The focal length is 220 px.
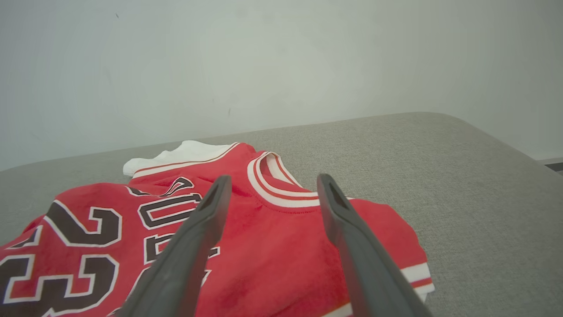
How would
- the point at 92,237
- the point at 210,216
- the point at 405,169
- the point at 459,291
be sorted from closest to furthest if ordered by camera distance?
the point at 210,216 < the point at 459,291 < the point at 92,237 < the point at 405,169

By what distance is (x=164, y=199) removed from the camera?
0.207m

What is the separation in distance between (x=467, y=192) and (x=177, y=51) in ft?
1.924

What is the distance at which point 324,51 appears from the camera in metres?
0.483

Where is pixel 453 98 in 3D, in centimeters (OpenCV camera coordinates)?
(43.3, -19.4, 53.5)

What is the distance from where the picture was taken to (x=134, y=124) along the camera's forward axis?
1.872ft

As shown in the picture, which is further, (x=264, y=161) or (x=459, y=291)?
(x=264, y=161)

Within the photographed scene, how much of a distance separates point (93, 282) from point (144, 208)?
0.068 meters

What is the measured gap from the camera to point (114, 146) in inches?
23.70

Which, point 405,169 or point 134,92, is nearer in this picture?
point 405,169

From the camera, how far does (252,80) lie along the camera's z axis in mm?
515

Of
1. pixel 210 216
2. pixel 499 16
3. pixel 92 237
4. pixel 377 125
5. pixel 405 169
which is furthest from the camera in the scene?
pixel 499 16

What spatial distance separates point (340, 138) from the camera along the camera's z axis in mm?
345

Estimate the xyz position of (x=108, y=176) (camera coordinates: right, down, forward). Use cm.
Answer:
(-26.6, 0.2, 32.1)

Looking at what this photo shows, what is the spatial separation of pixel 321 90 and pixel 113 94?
20.58 inches

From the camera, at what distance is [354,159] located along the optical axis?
0.936ft

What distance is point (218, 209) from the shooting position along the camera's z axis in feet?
0.295

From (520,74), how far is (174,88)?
85.6 cm

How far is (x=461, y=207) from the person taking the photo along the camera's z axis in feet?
0.669

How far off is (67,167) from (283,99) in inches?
18.22

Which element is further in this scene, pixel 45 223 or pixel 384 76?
pixel 384 76

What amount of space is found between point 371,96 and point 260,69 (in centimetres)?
28.0

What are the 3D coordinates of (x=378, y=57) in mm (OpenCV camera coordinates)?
(220, -270, 489)
